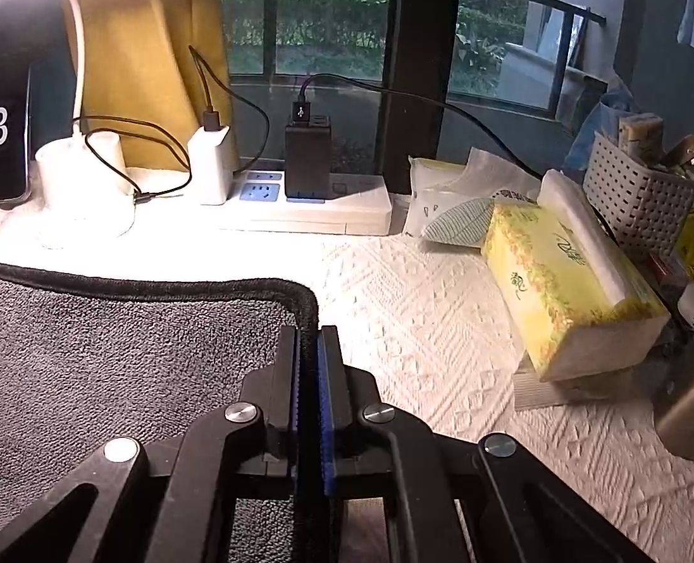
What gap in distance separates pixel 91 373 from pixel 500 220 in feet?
0.87

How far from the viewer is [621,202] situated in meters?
0.28

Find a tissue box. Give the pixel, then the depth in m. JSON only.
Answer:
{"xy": [565, 289], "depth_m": 0.193}

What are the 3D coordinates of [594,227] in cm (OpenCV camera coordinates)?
(15.8, -2.9, 21.0)

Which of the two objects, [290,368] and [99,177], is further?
[99,177]

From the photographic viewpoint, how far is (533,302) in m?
0.21

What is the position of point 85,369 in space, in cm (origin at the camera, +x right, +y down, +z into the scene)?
(-12.0, 4.5, 14.9)

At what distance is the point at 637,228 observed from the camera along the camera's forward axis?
28.2 centimetres

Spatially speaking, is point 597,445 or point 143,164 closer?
point 597,445

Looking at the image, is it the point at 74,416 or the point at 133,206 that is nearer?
the point at 74,416

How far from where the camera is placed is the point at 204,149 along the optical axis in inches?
11.29

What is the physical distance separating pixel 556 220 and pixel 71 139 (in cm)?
43.7

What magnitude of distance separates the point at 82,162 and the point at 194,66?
0.14m

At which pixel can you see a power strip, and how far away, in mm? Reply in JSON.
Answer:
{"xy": [312, 207], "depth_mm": 332}

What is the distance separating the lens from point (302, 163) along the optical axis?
0.32m

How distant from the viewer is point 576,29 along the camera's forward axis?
1574 mm

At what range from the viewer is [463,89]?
223.3cm

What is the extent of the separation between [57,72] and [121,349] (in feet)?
1.22

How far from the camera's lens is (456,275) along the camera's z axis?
317 millimetres
